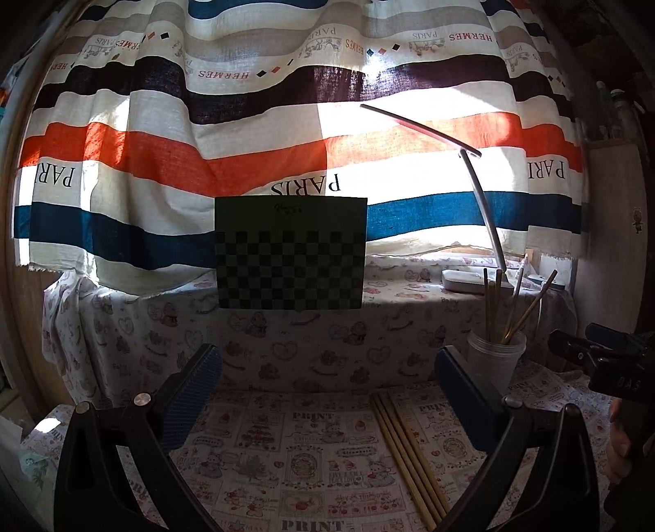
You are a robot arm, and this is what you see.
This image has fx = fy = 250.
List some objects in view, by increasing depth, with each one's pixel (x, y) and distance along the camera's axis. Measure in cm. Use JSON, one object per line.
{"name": "wooden stick", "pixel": [408, 433], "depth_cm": 24.9}
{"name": "translucent plastic cup", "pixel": [496, 362], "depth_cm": 27.2}
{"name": "dark green checkered board", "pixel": [272, 252], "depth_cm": 27.6}

